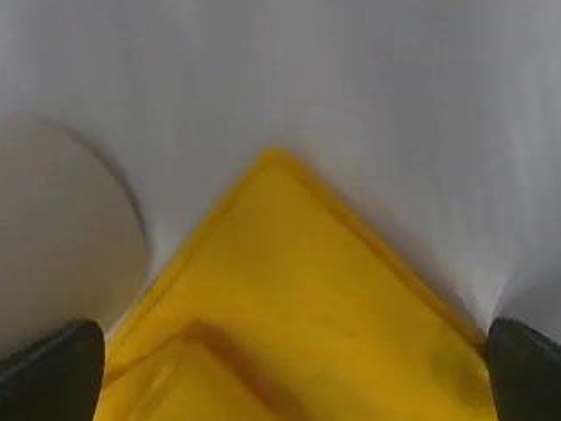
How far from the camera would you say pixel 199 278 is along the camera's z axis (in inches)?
6.75

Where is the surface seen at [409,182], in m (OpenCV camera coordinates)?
(0.026, -0.006, 0.136)

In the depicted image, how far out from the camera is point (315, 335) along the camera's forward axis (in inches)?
6.45

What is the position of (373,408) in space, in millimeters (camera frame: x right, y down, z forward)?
(23, 49, 165)

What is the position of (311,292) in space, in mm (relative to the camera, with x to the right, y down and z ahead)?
(7, 19, 160)

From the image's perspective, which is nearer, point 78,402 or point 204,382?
point 78,402

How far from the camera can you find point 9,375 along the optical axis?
107mm

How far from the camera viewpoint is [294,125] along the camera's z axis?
0.465ft

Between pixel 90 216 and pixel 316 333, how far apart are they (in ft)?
0.195

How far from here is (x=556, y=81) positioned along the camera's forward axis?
4.61 inches

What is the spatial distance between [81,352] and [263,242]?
0.048 metres

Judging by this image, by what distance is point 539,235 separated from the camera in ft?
0.426

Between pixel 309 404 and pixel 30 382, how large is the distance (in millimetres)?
82

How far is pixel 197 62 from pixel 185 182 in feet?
0.095

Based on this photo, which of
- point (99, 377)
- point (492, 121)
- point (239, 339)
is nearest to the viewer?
point (492, 121)

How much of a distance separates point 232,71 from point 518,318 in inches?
3.11

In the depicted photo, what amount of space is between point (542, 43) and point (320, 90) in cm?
4.3

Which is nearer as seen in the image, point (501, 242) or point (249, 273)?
point (501, 242)

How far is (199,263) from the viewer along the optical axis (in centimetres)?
17.0

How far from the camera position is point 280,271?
16.1cm

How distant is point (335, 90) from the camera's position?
135 mm

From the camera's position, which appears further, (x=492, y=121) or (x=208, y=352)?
(x=208, y=352)

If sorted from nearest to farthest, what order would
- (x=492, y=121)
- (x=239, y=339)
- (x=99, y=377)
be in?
1. (x=492, y=121)
2. (x=99, y=377)
3. (x=239, y=339)
